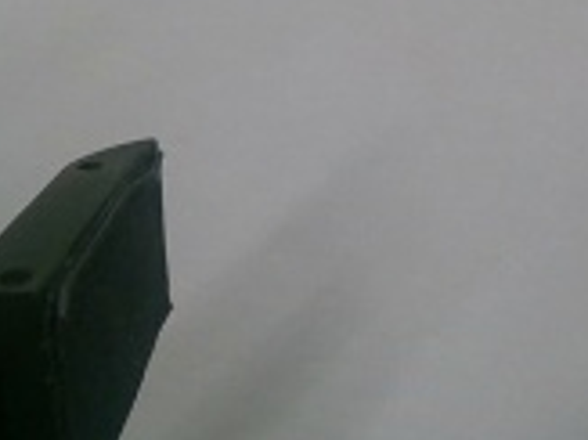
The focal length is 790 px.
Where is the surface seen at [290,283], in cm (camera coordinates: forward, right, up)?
(16.9, 0.0, -1.3)

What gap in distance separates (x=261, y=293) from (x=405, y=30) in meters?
0.09

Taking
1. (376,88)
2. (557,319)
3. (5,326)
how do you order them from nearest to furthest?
(5,326) < (557,319) < (376,88)

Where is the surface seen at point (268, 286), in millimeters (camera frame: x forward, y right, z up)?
(168, -5, -14)

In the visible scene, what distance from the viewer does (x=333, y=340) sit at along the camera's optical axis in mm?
165

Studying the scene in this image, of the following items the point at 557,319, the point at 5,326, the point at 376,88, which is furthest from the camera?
the point at 376,88

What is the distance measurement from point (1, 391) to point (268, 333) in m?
0.09

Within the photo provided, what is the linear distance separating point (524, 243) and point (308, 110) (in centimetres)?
6.1

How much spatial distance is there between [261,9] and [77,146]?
0.198 feet

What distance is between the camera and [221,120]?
0.18 m

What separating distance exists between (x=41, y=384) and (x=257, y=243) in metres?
0.10

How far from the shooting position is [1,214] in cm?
16.5

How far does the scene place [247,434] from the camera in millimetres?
154

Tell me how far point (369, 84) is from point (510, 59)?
42mm

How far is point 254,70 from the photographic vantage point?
0.630 feet

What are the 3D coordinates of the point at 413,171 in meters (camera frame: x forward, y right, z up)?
(0.186, 0.029, 0.012)

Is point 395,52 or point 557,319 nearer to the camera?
point 557,319

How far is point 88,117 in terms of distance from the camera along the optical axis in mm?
179

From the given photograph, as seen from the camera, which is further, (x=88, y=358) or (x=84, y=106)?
(x=84, y=106)

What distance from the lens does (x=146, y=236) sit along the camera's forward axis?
0.10m

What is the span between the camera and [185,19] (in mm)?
196

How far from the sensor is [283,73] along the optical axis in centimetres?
19.3

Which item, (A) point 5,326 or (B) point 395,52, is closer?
(A) point 5,326
